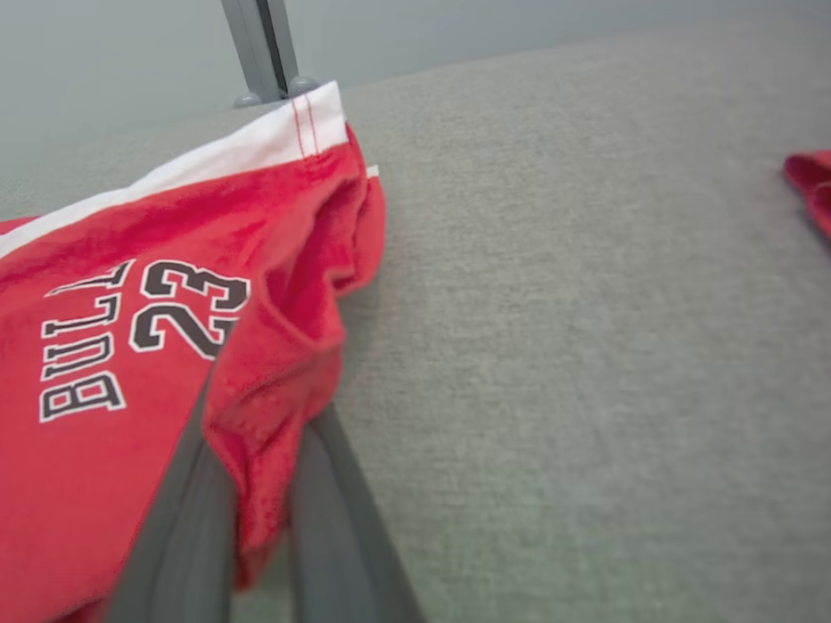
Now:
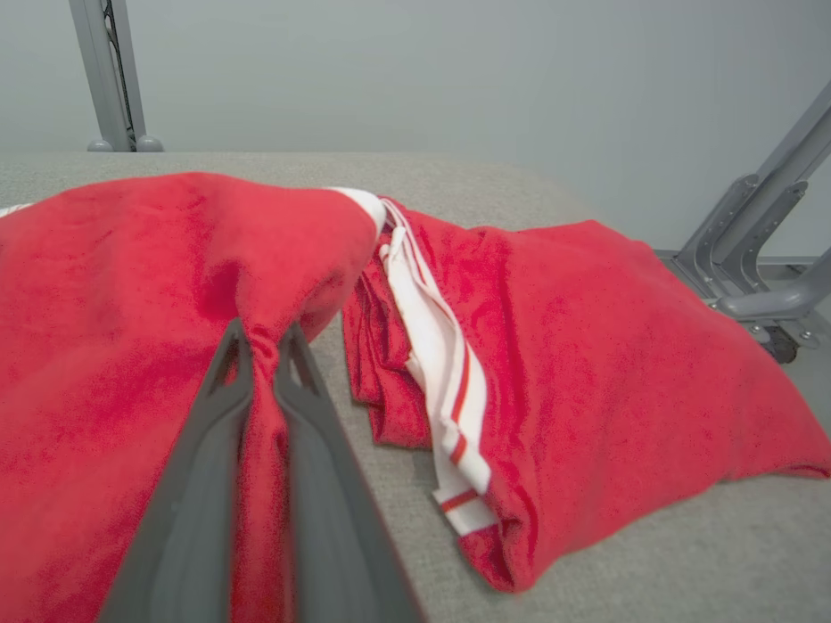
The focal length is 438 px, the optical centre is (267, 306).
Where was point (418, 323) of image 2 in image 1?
out of view
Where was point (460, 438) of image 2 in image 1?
out of view
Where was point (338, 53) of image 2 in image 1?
out of view
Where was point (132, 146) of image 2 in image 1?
[283, 92]
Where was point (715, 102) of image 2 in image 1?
out of view
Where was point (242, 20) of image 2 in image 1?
out of view
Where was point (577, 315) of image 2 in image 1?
out of view
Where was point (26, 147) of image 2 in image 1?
[169, 119]
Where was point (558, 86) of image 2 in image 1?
out of view
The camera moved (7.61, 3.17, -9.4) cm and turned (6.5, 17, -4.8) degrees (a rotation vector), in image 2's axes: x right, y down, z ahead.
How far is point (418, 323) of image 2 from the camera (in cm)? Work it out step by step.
Match in image 1: out of view, so can't triangulate
Depth by eye ≈ 18.9 cm
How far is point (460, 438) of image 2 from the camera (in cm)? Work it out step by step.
Match in image 1: out of view, so can't triangulate
Depth by eye ≈ 14.6 cm
